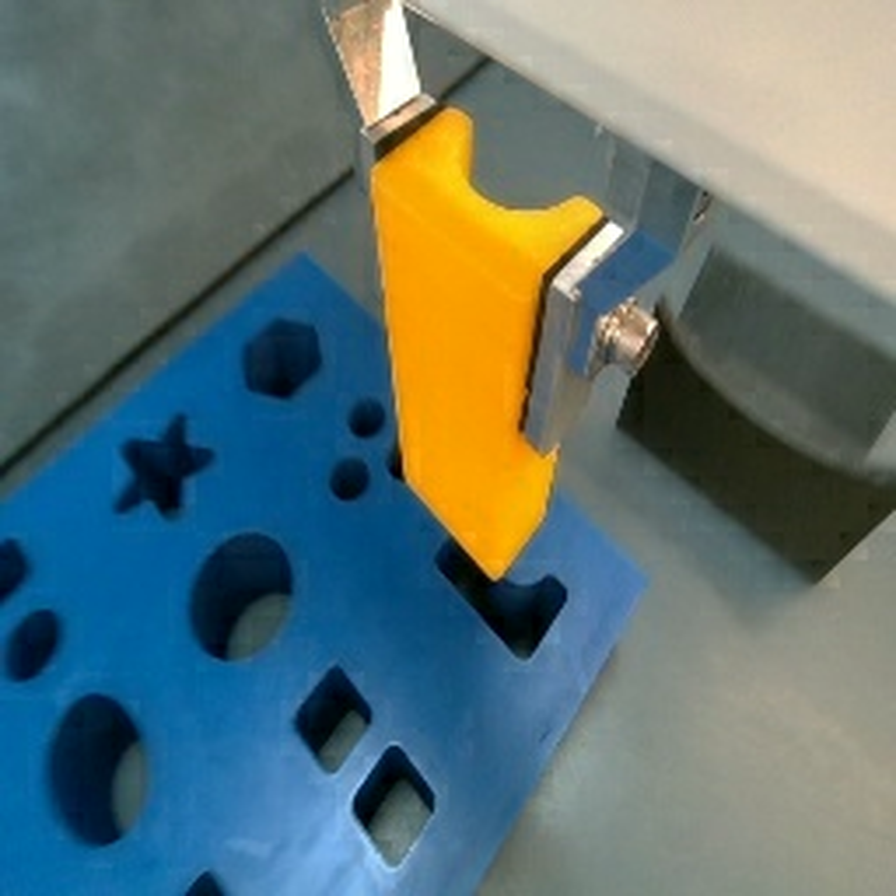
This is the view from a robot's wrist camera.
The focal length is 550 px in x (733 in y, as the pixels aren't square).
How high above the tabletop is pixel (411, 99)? 18.3 centimetres
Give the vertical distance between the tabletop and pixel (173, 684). 4.7 centimetres
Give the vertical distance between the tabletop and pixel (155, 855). 4.7 centimetres
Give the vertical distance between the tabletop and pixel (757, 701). 0.0 centimetres
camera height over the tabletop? 25.4 centimetres
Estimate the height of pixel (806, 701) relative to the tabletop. 0.0 centimetres
